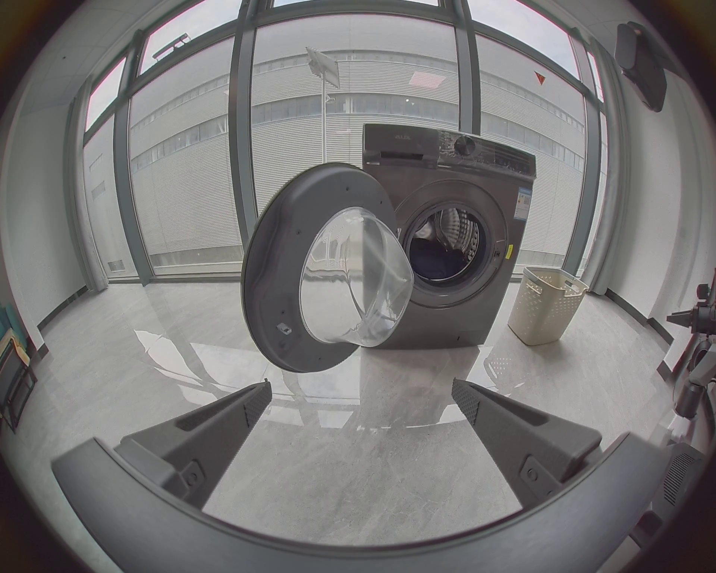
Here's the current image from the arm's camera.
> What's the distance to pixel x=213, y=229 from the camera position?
51.0in.
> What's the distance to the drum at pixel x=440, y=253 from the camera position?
30.0in.
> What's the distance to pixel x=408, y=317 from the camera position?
28.9in.
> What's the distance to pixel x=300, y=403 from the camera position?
23.6in.
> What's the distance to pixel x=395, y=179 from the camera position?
19.8in.
